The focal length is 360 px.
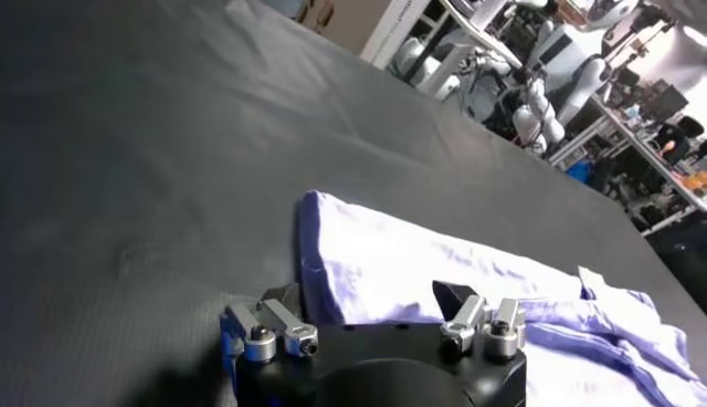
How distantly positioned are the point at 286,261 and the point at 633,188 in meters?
5.193

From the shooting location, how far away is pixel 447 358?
0.500 ft

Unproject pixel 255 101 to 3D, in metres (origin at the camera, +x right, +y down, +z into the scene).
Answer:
(-0.089, -0.092, 0.326)

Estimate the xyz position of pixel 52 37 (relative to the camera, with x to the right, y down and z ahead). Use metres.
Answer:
(-0.204, -0.113, 0.243)

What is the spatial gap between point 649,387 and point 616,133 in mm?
4451

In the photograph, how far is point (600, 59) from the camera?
178.0 cm

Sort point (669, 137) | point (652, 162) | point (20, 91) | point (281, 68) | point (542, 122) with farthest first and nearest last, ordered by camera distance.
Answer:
point (669, 137), point (652, 162), point (542, 122), point (281, 68), point (20, 91)

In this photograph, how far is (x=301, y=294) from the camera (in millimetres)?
234

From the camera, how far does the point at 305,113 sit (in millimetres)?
358

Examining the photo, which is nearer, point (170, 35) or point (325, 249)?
point (325, 249)

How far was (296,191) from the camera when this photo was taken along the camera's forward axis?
0.936ft

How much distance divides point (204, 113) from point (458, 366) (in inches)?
9.78

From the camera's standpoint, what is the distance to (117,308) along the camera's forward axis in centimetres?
16.9

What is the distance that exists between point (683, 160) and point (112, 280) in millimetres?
5009

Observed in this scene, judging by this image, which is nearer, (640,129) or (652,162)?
(652,162)

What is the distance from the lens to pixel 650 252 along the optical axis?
0.785 meters

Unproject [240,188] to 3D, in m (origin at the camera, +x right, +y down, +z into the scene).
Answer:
(-0.080, -0.011, 0.255)

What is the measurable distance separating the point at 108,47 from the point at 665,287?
93.4 cm

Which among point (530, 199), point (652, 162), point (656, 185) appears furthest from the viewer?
point (656, 185)

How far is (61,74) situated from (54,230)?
119 mm

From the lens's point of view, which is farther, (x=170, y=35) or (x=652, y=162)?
(x=652, y=162)

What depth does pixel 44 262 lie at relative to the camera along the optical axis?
0.537 ft

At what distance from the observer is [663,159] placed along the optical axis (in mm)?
3326
